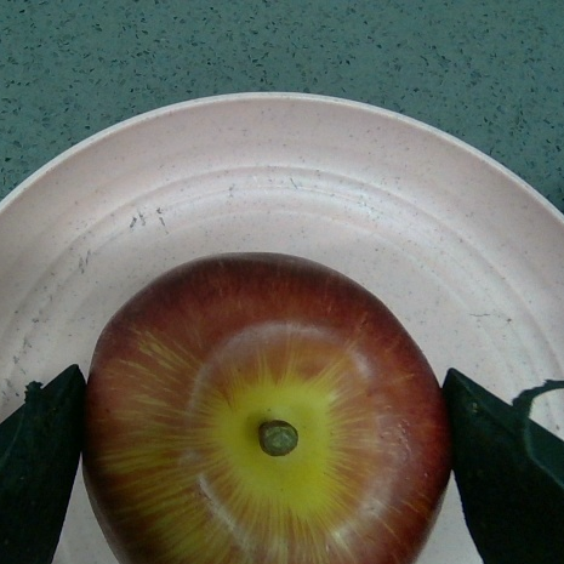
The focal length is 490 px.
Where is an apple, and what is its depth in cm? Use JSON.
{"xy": [266, 421], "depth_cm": 8.3}
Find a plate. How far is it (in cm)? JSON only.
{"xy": [352, 187], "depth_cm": 17.1}
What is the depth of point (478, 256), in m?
0.166
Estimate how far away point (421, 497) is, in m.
0.083
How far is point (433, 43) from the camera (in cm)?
21.2
